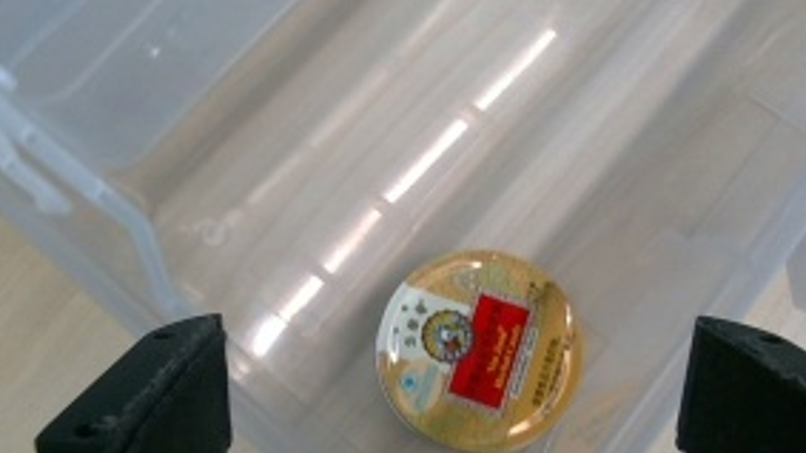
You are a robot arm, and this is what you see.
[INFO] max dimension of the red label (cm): 3.6
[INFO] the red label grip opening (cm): 1.5
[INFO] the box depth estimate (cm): 25.7
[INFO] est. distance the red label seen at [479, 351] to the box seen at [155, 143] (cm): 16.1
